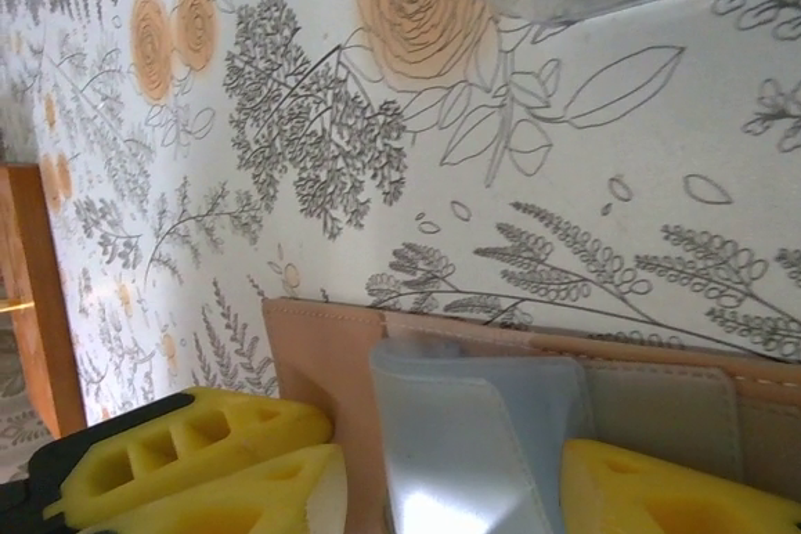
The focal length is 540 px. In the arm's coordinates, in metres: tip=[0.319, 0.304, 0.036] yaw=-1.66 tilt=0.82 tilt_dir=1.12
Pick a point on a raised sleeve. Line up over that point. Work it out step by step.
Raised sleeve: at (471, 472)
Where the gripper would land: (512, 434)
Gap right in the image: about -0.012 m
Gap up in the image: about -0.013 m
Image right, in the arm's axes = (cos(yaw), sin(yaw)) = (cos(-1.66), sin(-1.66)) = (-0.089, -0.996)
Image up, in the arm's axes = (-sin(yaw), cos(yaw)) = (0.996, -0.089)
Move = gap right * image right + gap up * image up = -0.012 * (-0.089, -0.996) + (-0.013) * (0.996, -0.089) = (-0.012, 0.013) m
Target = tip + move = (0.319, 0.304) + (-0.012, 0.013) = (0.307, 0.317) m
Length of the move = sqrt((-0.012)^2 + 0.013^2) = 0.018 m
Lined up before the move (within 0.02 m)? 0.018 < 0.02, so yes
